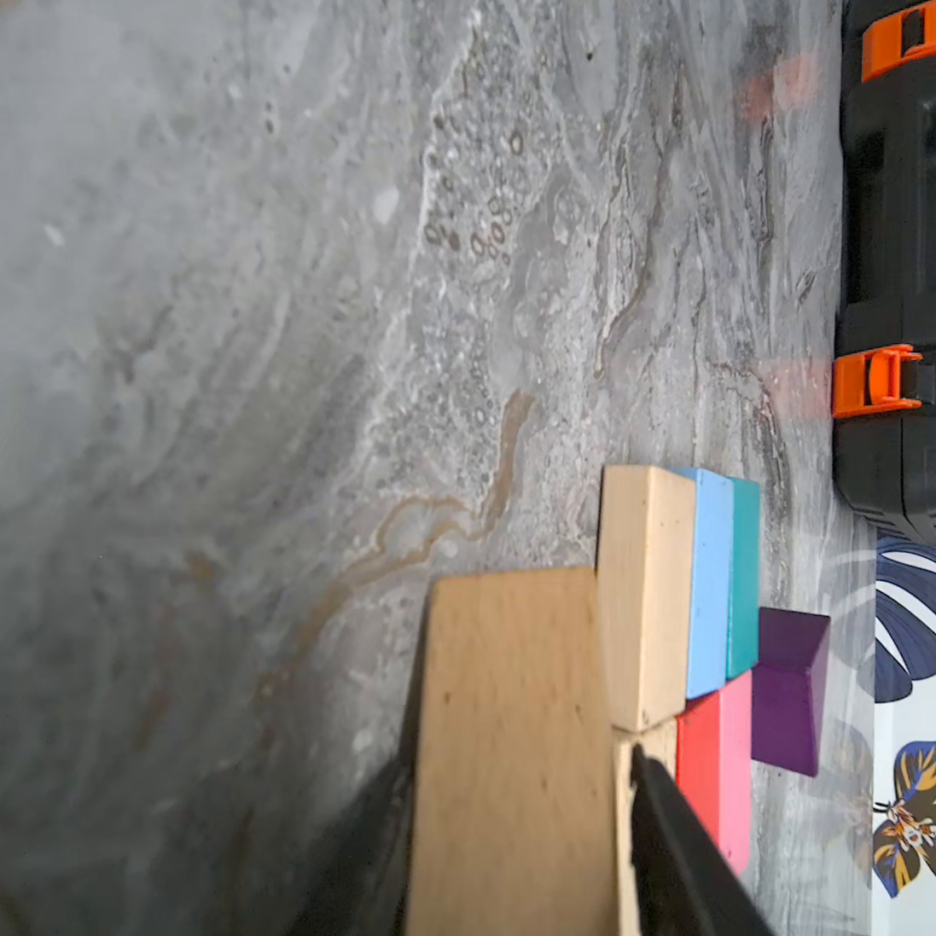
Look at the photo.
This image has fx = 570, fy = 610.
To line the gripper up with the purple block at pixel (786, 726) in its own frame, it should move 9.4 centimetres to the right and 8.7 centimetres down.
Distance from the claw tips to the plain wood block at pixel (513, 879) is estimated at 1.5 centimetres.
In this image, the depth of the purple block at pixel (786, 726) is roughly 21.2 centimetres.
